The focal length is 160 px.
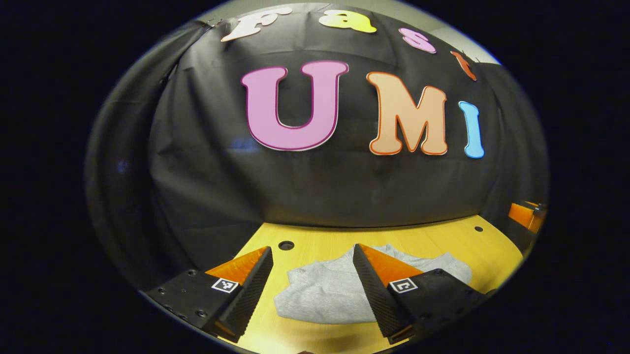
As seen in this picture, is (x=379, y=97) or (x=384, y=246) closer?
(x=379, y=97)

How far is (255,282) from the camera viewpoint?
7.8cm

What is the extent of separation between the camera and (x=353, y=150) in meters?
0.432

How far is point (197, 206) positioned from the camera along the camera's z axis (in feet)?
1.452

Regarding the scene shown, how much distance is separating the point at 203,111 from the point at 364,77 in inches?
20.00

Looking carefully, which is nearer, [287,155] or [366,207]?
[287,155]

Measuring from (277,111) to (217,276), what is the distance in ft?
1.419

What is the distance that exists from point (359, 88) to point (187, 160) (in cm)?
59.6

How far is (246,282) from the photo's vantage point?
0.070 m

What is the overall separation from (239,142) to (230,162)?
0.076 m

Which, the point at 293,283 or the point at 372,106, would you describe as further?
the point at 372,106

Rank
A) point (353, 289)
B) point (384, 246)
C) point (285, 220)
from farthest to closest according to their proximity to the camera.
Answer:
point (285, 220) → point (384, 246) → point (353, 289)

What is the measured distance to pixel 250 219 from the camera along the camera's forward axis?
52.3cm

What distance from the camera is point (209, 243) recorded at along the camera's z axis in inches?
18.87

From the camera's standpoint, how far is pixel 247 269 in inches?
3.40

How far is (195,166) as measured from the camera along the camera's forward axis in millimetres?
413

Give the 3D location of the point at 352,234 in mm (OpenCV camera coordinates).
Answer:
(134, 223, 519)

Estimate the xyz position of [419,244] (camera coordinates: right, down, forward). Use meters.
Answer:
(0.363, 0.256, 0.414)

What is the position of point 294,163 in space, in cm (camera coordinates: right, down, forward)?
(-5.9, -5.1, 44.9)

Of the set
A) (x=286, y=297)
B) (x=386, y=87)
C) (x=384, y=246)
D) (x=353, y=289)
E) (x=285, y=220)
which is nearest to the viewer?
(x=286, y=297)

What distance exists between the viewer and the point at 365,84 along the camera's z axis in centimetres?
36.3

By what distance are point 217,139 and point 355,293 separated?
0.600 metres

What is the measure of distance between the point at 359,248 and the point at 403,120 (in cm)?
44.0
